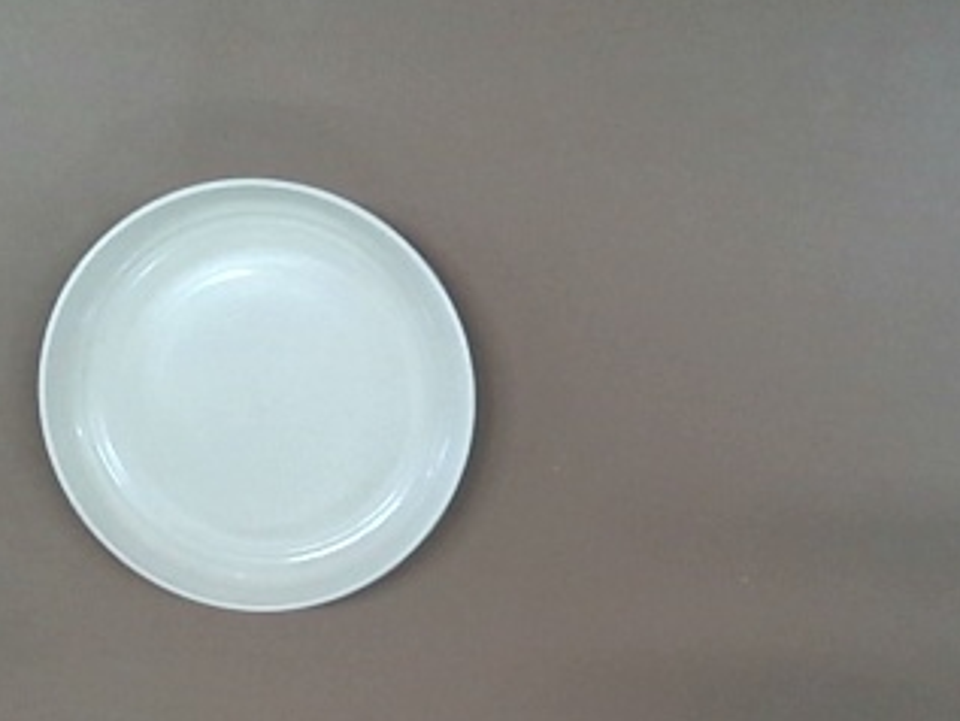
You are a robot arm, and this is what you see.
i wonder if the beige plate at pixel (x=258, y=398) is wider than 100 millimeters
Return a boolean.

true

